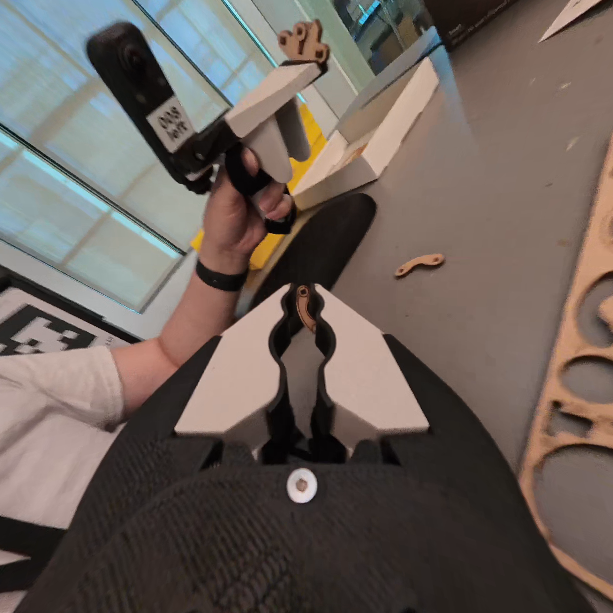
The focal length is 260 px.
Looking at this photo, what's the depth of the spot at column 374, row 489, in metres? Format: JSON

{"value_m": 0.049}

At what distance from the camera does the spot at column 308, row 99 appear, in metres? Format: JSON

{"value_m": 2.971}

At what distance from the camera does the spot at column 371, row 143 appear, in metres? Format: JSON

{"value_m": 0.283}

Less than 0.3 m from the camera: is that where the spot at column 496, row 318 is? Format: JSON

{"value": true}

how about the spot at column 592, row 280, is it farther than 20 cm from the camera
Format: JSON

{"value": false}

